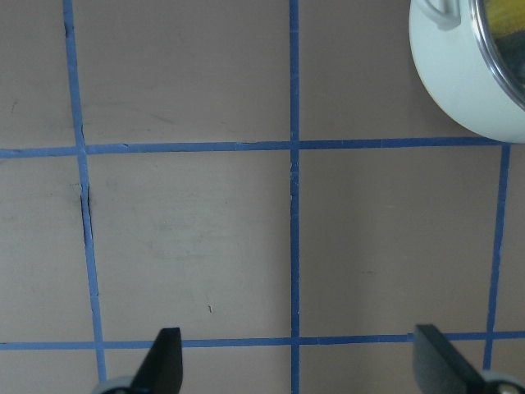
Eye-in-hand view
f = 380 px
With respect to the gripper tips, the lateral displacement of the pot at 467,74 is 153 mm right.
The z-distance from the camera to the pot at 467,74 is 307 mm.
In the tool frame, the up-or-down offset from the tool line to the pot at 467,74 is 142 mm up.
